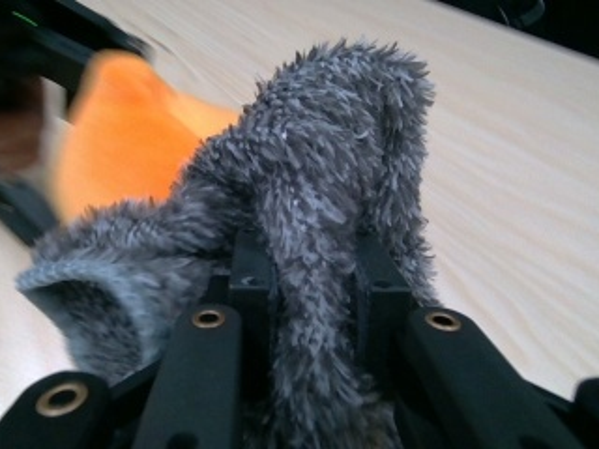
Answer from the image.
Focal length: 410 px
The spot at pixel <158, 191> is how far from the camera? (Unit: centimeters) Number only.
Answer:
12.8
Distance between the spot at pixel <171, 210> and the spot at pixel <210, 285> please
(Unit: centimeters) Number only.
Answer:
2.2
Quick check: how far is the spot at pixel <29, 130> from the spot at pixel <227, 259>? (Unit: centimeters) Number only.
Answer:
17.1
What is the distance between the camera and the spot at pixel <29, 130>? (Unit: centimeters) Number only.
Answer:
20.0
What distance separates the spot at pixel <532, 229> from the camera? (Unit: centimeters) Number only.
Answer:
26.9
